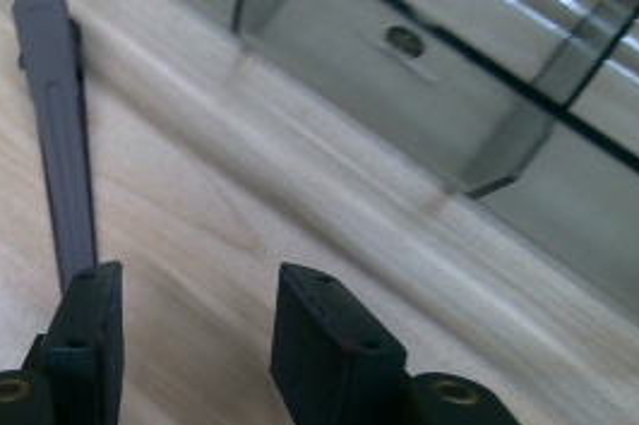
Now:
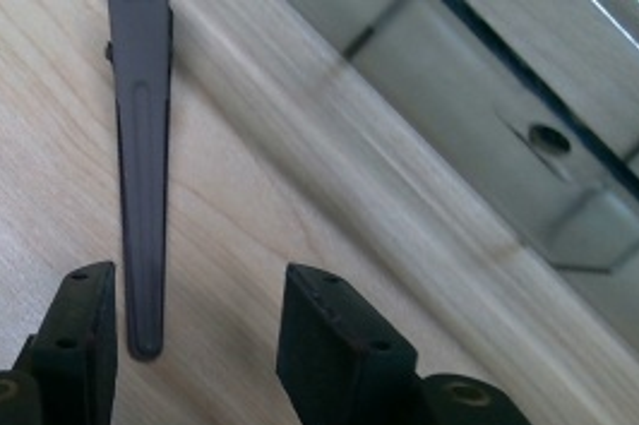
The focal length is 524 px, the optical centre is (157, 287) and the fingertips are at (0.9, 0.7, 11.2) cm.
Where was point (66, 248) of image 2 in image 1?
[0, 250]
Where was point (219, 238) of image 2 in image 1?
[147, 222]
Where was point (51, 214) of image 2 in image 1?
out of view
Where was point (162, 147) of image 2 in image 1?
[80, 140]
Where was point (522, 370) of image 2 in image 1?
[474, 317]
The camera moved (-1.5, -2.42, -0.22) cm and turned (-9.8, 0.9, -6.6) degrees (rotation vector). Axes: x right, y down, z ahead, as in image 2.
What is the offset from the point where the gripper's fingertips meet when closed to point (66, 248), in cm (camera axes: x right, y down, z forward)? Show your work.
In image 1: (0, 250)
Lens distortion: small
Without the rotation = (0, 250) rotated by (9.8, -0.9, 6.6) degrees = (-3, 138)
Parallax in y = 138 − 248 = -110 px
Pixels from centre = 138 − 287 = -149 px
Depth = (focal length × move down − pixels from centre × move ahead) / parallax = (524 × (-2.42) − (-149) × (-0.22)) / (-110) = (-1268.08 − 32.78) / (-110) = -1300.86 / (-110) = 11.8 cm
Right of the camera = (x − centre x) × depth / focal length = (66 − 157) × 11.8 / 524 = -2.0 cm
Down from the camera = (y − centre y) × depth / focal length = (248 − 287) × 11.8 / 524 = -0.9 cm
Offset = (right, down, depth) − fingertips = (-2.0, -0.9, 11.8) − (0.9, 0.7, 11.2) = (-2.9, -1.6, 0.6) cm
Is that point where the fingertips would close? maybe
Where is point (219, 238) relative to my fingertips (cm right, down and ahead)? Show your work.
In image 1: (147, 222)
Lens distortion: small
Without the rotation = (147, 222) rotated by (9.8, -0.9, 6.6) degrees = (151, 127)
Parallax in y = 127 − 238 = -111 px
Pixels from centre = 127 − 287 = -160 px
Depth = (focal length × move down − pixels from centre × move ahead) / parallax = (524 × (-2.42) − (-160) × (-0.22)) / (-111) = (-1268.08 − 35.2) / (-111) = -1303.28 / (-111) = 11.7 cm
Right of the camera = (x − centre x) × depth / focal length = (219 − 157) × 11.7 / 524 = 1.4 cm
Down from the camera = (y − centre y) × depth / focal length = (238 − 287) × 11.7 / 524 = -1.1 cm
Offset = (right, down, depth) − fingertips = (1.4, -1.1, 11.7) − (0.9, 0.7, 11.2) = (0.5, -1.8, 0.5) cm
Is that point where the fingertips would close? maybe
